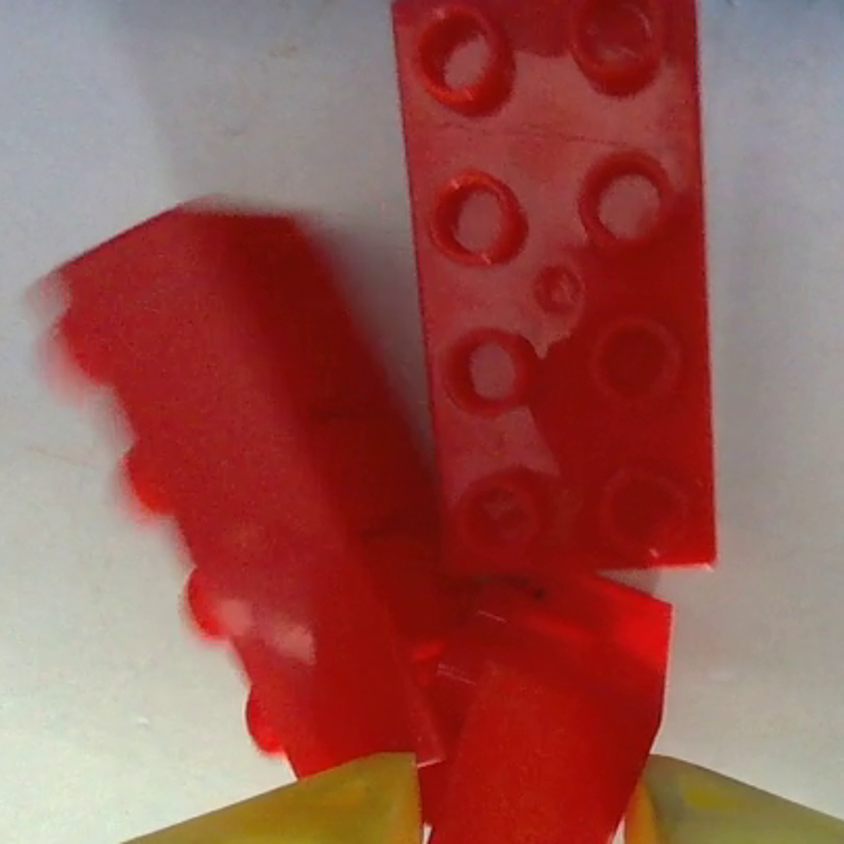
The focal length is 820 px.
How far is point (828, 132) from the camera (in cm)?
9.6
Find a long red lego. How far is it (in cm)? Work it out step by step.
Pixel: (548, 109)
Edge pixels: (420, 287), (704, 276)
Size in pixels = sqrt((704 - 420)**2 + (287 - 276)**2) = 284 px
Physical size ~ 3.0 cm
Depth = focal length * physical size / size in pixels = 820 * 3.0 / 284 = 8.7 cm
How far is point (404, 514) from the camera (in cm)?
9.6
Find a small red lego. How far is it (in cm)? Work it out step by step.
Pixel: (556, 667)
Edge pixels: (467, 712), (635, 780)
Size in pixels = sqrt((635 - 467)**2 + (780 - 712)**2) = 181 px
Physical size ~ 1.9 cm
Depth = focal length * physical size / size in pixels = 820 * 1.9 / 181 = 8.6 cm
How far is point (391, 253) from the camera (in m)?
0.11
